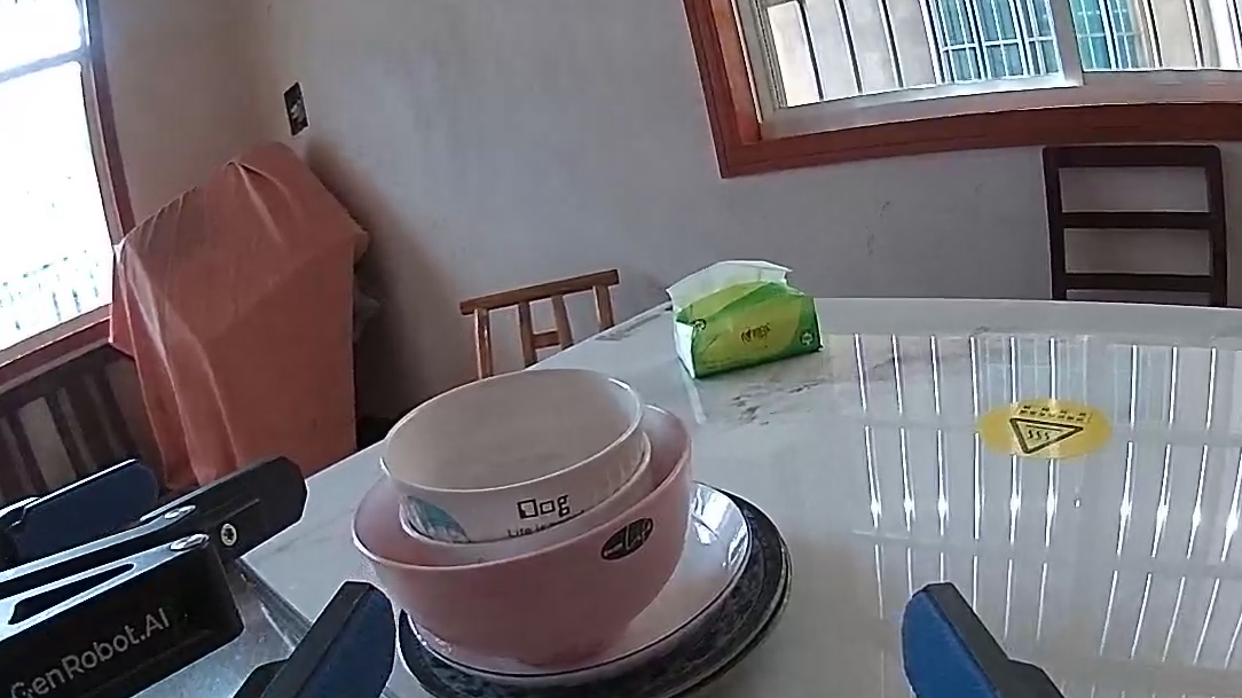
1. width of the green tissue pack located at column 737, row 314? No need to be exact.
14 cm.
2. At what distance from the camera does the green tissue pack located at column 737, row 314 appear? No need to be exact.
68 cm.
